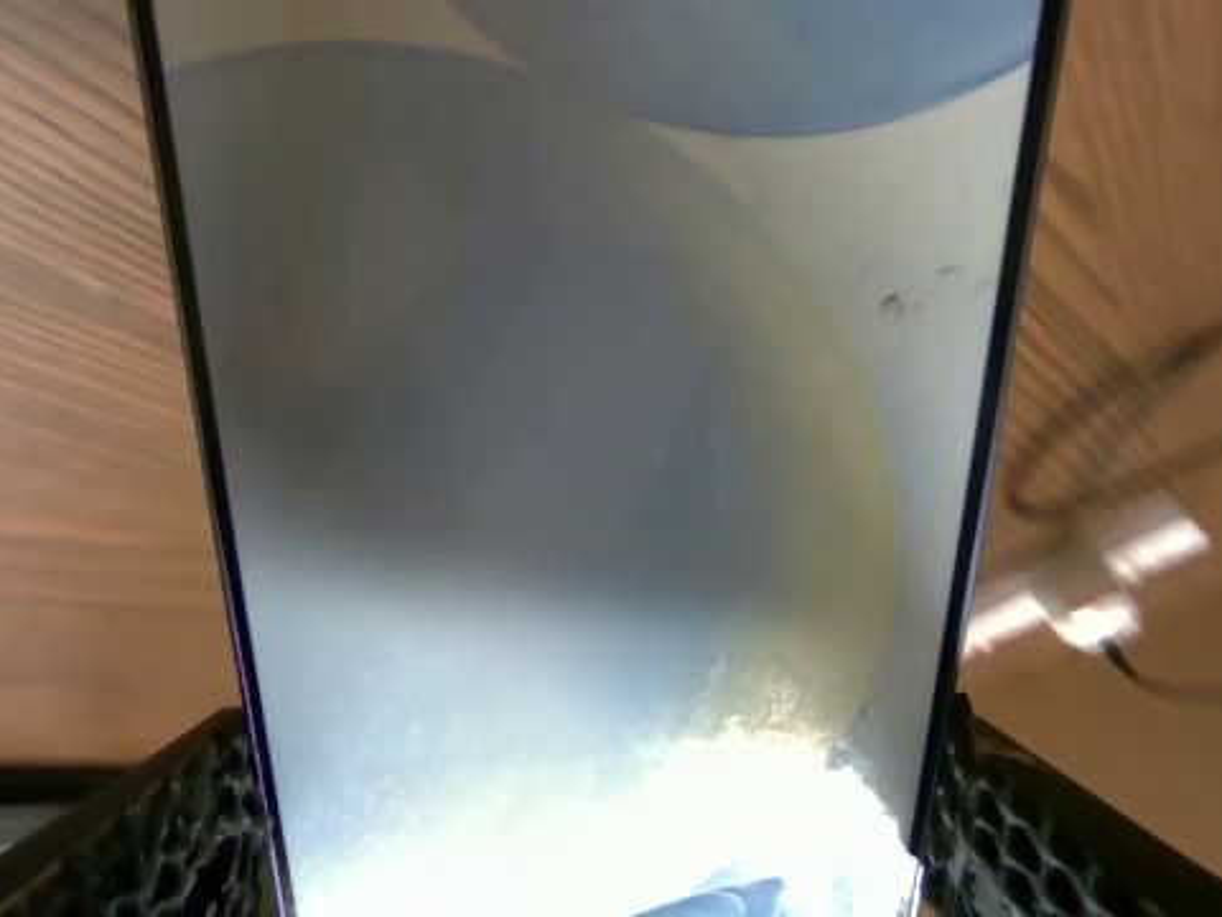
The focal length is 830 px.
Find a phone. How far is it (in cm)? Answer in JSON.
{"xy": [599, 243], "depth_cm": 7.3}
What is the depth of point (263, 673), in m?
0.085
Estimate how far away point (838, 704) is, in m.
0.086
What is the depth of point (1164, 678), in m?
0.837
